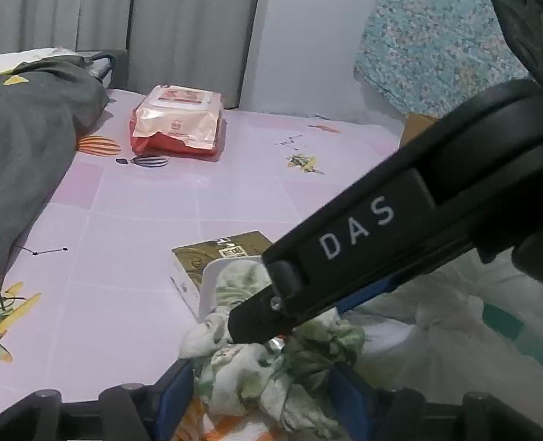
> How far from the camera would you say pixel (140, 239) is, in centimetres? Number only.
31
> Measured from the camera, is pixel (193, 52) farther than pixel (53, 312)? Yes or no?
yes
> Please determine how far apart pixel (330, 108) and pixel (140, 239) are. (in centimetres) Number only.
214
